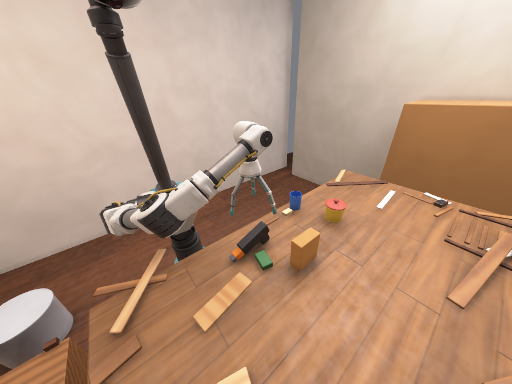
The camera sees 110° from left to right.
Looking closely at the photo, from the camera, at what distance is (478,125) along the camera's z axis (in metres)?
1.25

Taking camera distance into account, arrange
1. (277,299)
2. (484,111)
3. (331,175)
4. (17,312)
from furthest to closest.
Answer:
(331,175) > (484,111) > (17,312) > (277,299)

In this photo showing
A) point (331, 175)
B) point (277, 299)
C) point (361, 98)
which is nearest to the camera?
point (277, 299)

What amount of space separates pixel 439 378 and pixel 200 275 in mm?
758

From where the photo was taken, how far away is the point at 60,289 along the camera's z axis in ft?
5.04

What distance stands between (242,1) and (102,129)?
7.028ft

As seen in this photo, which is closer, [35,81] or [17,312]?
[17,312]

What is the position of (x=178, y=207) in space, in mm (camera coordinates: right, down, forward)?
(-199, 40, 464)

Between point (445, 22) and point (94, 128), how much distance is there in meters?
3.17

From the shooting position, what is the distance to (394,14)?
1.66 metres

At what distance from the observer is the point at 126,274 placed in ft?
5.37

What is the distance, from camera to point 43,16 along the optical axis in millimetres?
1345

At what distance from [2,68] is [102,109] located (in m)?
0.57

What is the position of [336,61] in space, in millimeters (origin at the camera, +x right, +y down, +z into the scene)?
(961, -1558, 2162)

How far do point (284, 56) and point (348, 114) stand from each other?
1403mm

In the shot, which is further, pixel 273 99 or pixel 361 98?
pixel 273 99

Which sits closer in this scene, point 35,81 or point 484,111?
point 484,111

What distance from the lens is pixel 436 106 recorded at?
1.37m

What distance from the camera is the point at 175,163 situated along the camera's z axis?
7.625ft

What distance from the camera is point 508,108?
3.727ft

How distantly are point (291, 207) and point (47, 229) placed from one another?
7.847ft

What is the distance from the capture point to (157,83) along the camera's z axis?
6.271 feet

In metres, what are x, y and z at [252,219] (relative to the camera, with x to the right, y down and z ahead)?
(-0.044, 0.342, 2.251)
